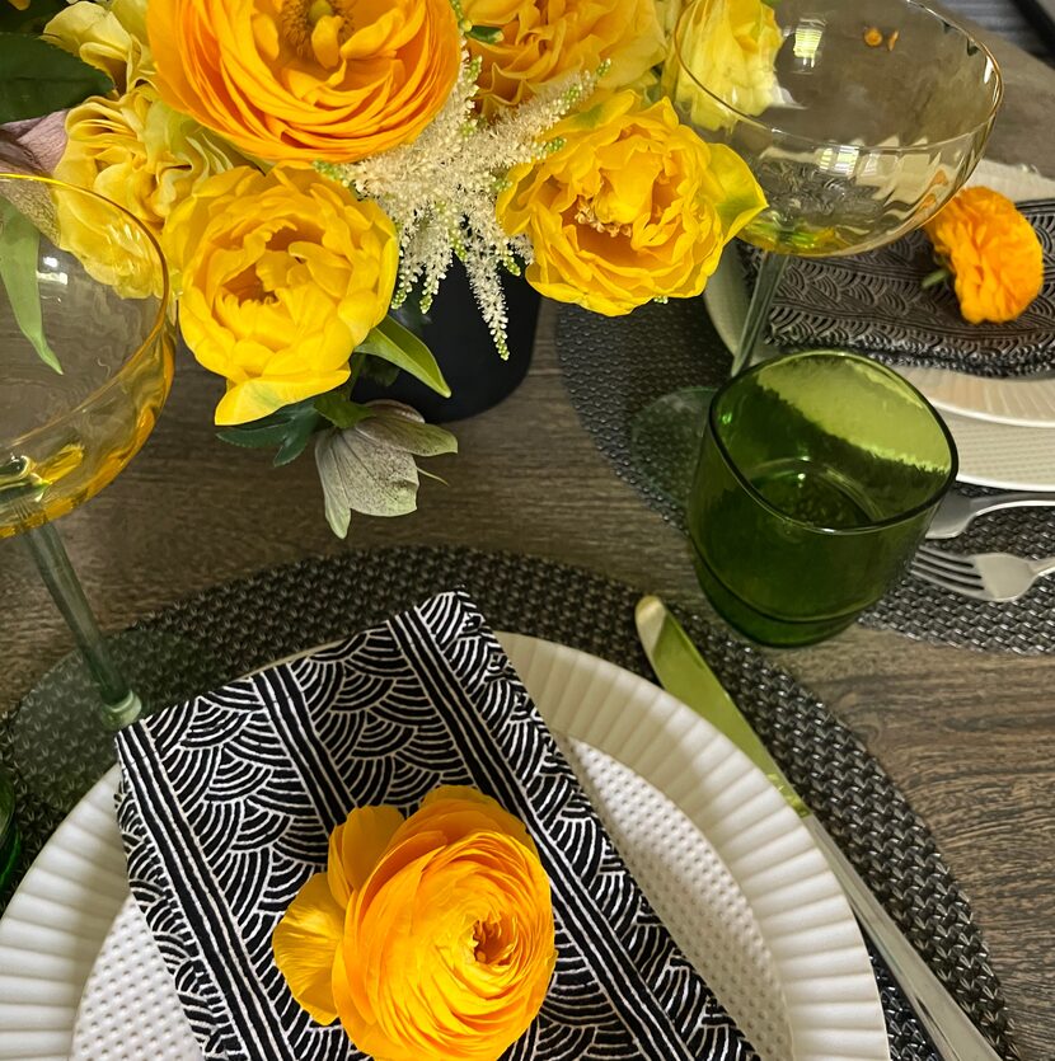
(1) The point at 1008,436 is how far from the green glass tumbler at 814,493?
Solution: 85mm.
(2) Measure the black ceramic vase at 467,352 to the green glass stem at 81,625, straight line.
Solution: 175mm.
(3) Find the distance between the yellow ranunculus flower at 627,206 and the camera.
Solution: 422mm.
